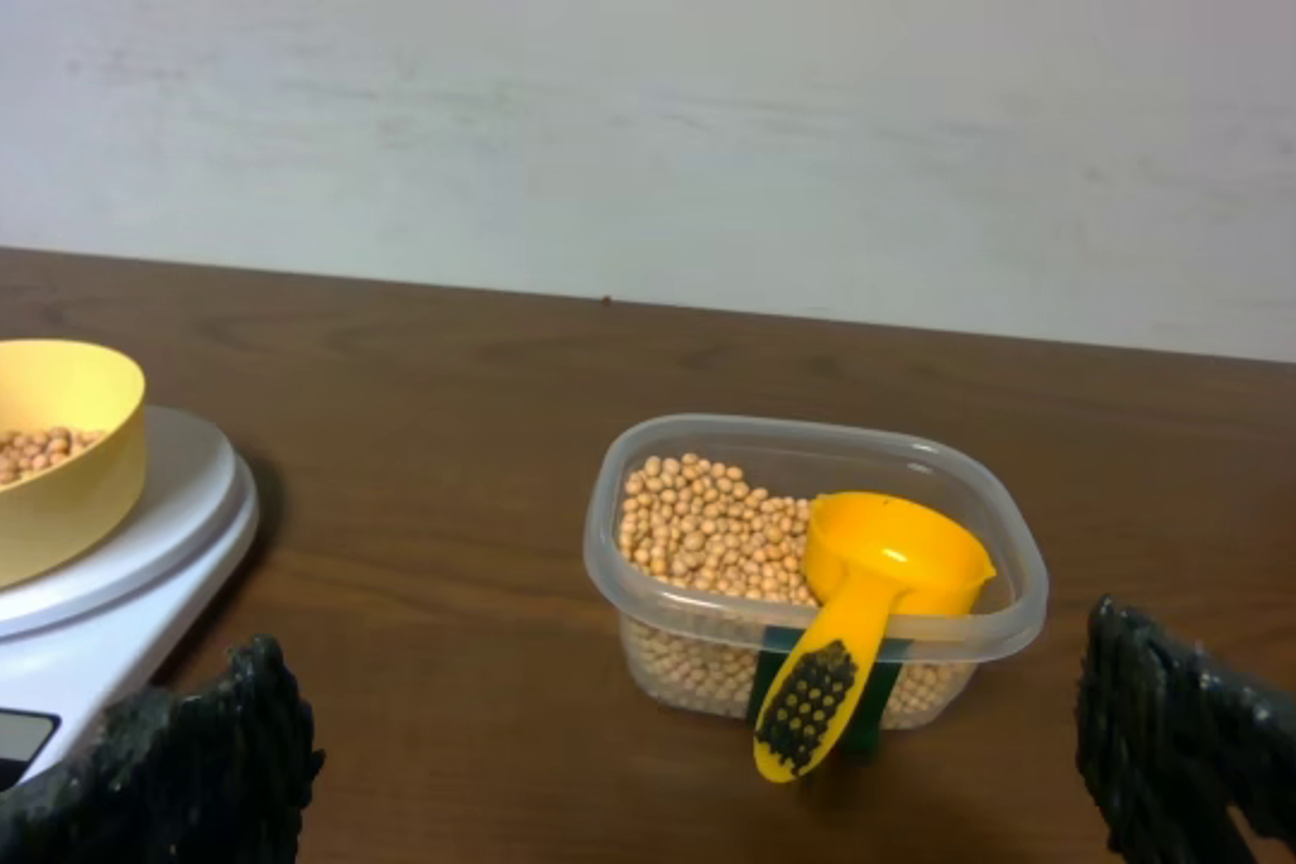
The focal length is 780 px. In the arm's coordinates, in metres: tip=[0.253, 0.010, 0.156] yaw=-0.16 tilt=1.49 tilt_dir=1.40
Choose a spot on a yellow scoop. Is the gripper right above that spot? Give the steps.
Yellow scoop: pixel (862, 608)
Where the gripper would land: below the image
Gap right in the image: about 0.065 m
Gap up in the image: about 0.116 m
Image right, in the arm's axes = (cos(yaw), sin(yaw)) = (cos(-0.16), sin(-0.16)) = (0.987, -0.159)
Image up, in the arm's axes = (-sin(yaw), cos(yaw)) = (0.159, 0.987)
Move = gap right * image right + gap up * image up = 0.065 * (0.987, -0.159) + 0.116 * (0.159, 0.987) = (0.083, 0.104) m
Goal = tip + move = (0.253, 0.010) + (0.083, 0.104) = (0.336, 0.114) m
Distance to move = sqrt(0.083^2 + 0.104^2) = 0.133 m
Lined up (within 0.02 m)? 0.133 >= 0.02, so no
